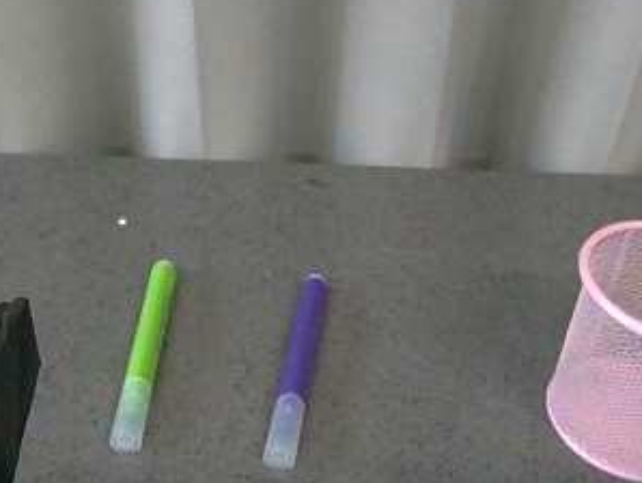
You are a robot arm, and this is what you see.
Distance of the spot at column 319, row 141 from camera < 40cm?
no
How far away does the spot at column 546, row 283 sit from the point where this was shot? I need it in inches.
about 22.0in
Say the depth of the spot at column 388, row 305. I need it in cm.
about 53.3cm
